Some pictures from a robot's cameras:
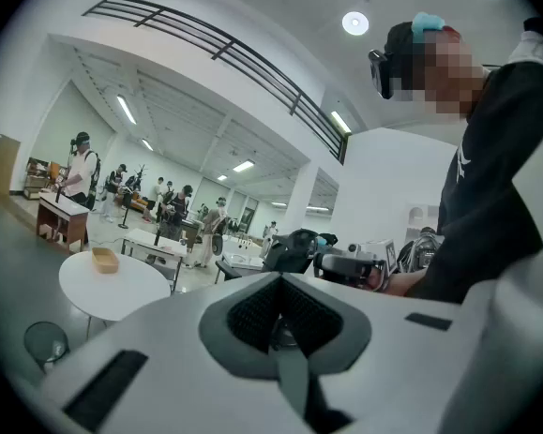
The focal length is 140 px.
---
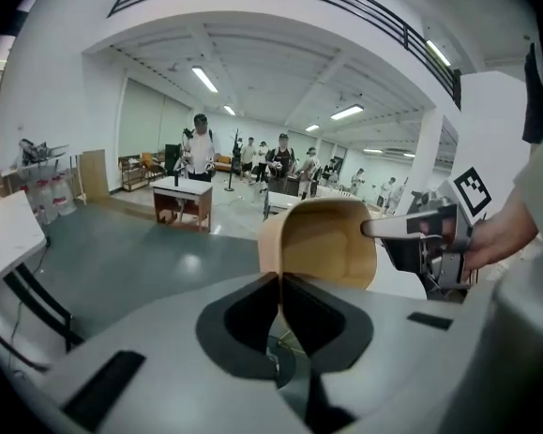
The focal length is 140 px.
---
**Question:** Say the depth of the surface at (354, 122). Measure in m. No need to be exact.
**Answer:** around 3.3 m

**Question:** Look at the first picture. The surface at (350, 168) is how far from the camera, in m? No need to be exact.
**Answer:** around 2.6 m

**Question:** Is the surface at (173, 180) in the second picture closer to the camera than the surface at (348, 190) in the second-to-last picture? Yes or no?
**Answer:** yes

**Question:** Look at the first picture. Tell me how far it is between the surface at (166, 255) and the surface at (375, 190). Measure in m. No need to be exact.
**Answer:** around 3.2 m

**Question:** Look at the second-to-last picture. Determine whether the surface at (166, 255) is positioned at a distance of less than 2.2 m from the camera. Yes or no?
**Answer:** yes

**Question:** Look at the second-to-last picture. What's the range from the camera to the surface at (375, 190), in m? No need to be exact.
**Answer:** around 2.1 m

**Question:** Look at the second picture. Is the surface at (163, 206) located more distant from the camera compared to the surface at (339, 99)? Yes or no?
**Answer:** no

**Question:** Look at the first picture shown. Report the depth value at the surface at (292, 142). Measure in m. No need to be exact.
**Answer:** around 1.9 m

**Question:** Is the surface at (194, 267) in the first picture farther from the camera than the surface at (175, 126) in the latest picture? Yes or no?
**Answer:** no

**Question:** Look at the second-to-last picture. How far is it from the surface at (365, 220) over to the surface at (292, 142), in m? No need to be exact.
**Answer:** around 1.8 m

